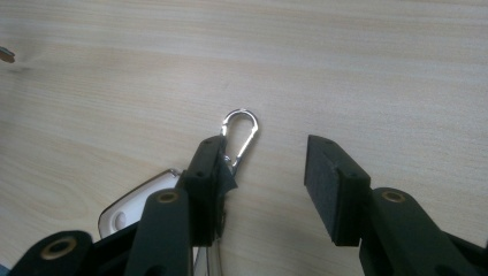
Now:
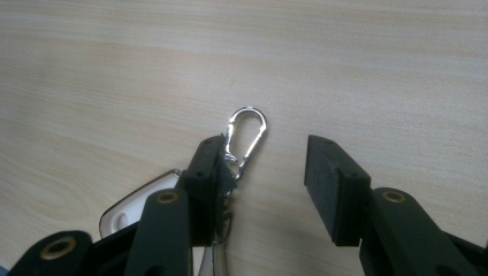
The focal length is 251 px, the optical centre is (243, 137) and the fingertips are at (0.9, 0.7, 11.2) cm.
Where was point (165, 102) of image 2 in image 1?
[161, 105]
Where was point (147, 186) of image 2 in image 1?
[144, 186]
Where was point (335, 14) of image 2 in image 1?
[324, 21]
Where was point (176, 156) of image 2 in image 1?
[172, 157]
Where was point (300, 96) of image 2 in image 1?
[291, 98]
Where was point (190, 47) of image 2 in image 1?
[185, 52]
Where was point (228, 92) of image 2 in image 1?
[222, 95]
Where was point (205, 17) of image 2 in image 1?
[200, 23]
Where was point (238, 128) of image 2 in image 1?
[230, 129]
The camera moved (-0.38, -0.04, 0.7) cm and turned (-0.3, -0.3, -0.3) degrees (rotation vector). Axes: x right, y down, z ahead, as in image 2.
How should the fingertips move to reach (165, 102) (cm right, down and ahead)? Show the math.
In image 1: (161, 105)
Lens distortion: small
Corrected for the turn = (161, 105) rotated by (0.3, 0.3, 0.3) degrees = (163, 103)
Parallax in x = 163 − 165 = -2 px, too small to triangulate
Depth ≈ 17.7 cm
Right of the camera = (x − centre x) × depth / focal length = (165 − 243) × 17.7 / 251 = -5.5 cm
Down from the camera = (y − centre y) × depth / focal length = (102 − 137) × 17.7 / 251 = -2.5 cm
From the fingertips = (right, down, depth) − fingertips = (-5.5, -2.5, 17.7) − (0.9, 0.7, 11.2) = (-6.4, -3.2, 6.5) cm
Would closing now pinch that exact spot? no
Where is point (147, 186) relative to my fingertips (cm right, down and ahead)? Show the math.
In image 1: (144, 186)
Lens distortion: small
Corrected for the turn = (144, 186) rotated by (0.3, 0.3, 0.3) degrees = (145, 184)
Parallax in x = 145 − 147 = -2 px, too small to triangulate
Depth ≈ 16.3 cm
Right of the camera = (x − centre x) × depth / focal length = (147 − 243) × 16.3 / 251 = -6.2 cm
Down from the camera = (y − centre y) × depth / focal length = (186 − 137) × 16.3 / 251 = 3.2 cm
From the fingertips = (right, down, depth) − fingertips = (-6.2, 3.2, 16.3) − (0.9, 0.7, 11.2) = (-7.1, 2.5, 5.1) cm
Would closing now pinch that exact spot? no
